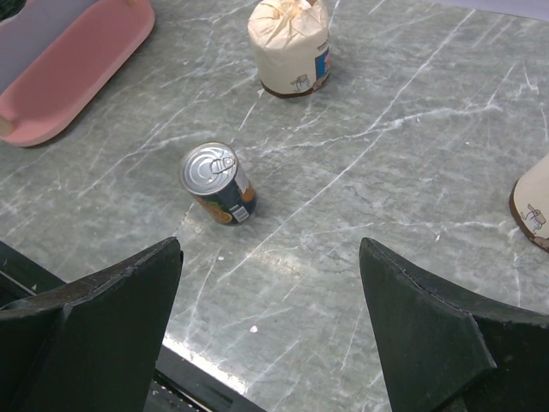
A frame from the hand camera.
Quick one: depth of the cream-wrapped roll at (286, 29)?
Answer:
460 millimeters
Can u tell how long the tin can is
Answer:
120 millimeters
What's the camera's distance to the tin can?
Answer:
404 millimeters
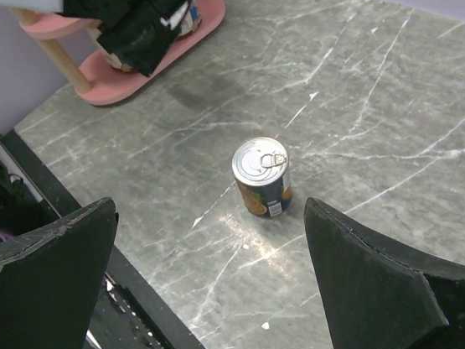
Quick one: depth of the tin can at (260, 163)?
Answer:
417 millimeters
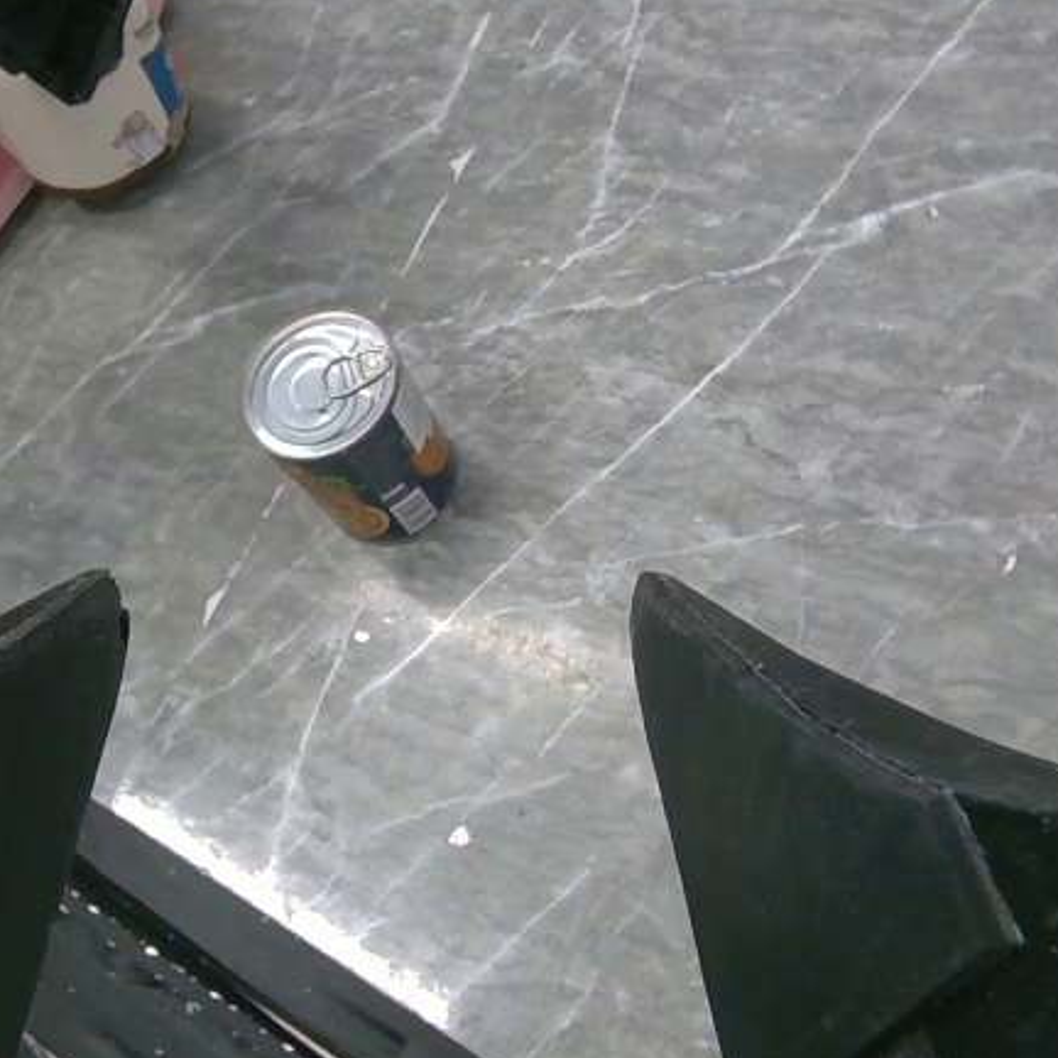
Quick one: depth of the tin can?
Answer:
410 millimeters
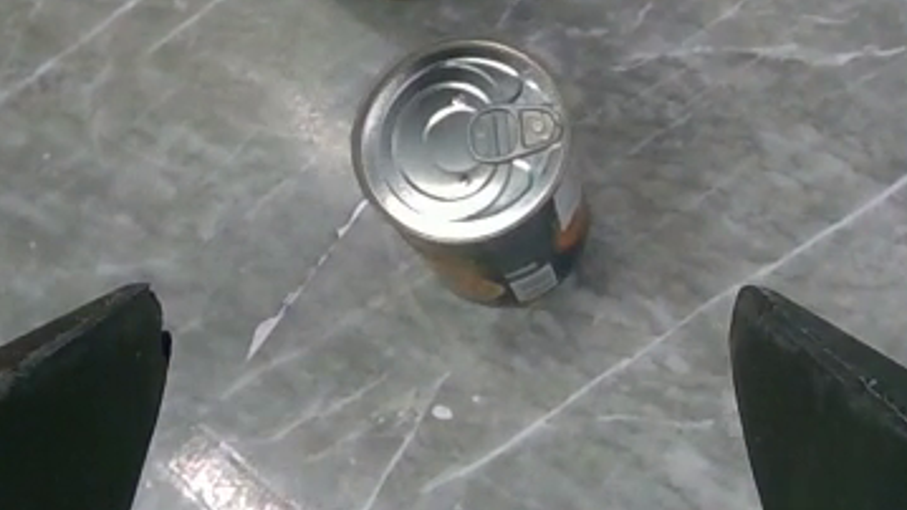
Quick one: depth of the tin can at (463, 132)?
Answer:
335 millimeters
